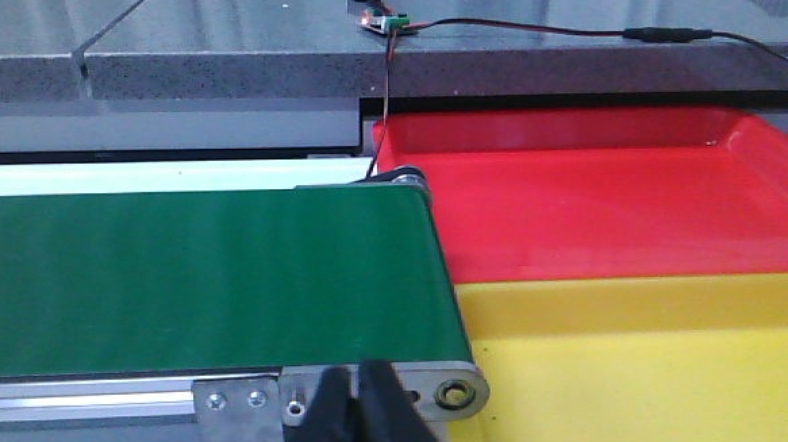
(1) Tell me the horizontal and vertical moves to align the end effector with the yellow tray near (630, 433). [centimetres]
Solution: right: 12.7, down: 12.7
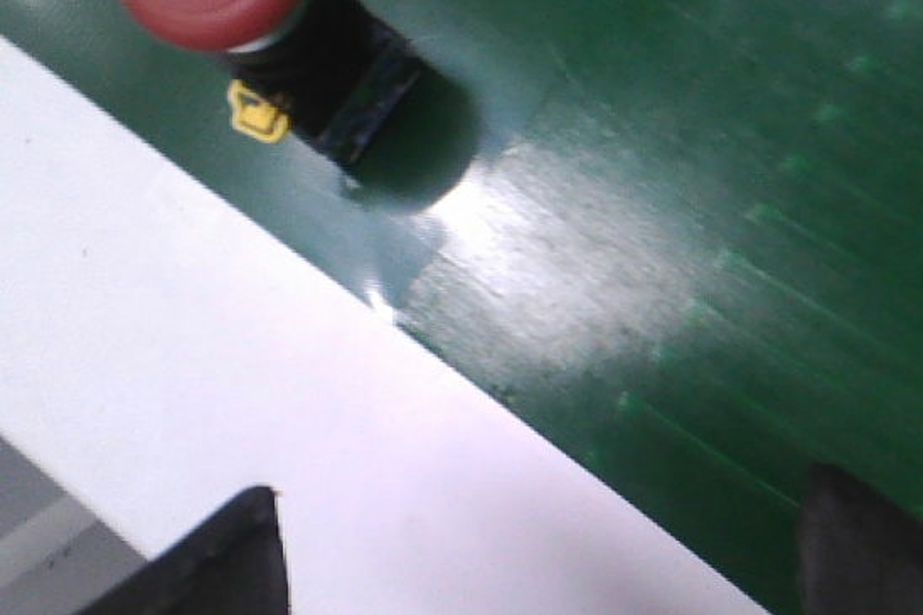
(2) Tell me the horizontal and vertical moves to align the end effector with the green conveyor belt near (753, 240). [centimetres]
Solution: right: 5.2, up: 1.5
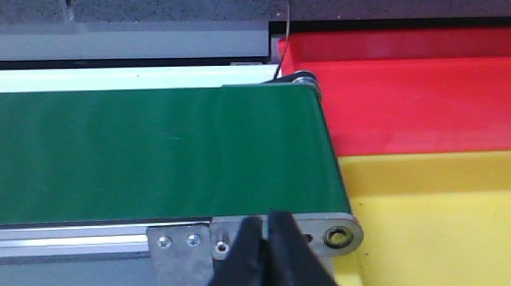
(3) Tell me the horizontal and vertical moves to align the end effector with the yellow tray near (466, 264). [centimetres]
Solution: right: 12.7, down: 12.7
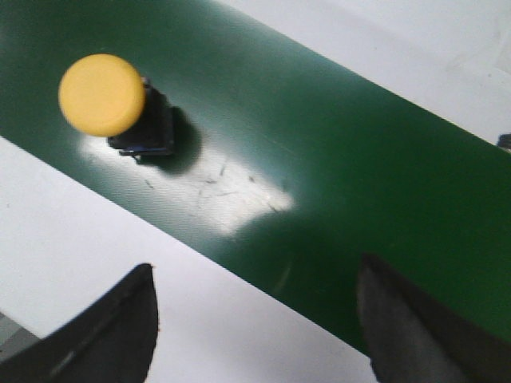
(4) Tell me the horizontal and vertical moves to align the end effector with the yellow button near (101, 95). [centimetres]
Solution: left: 7.0, up: 4.6
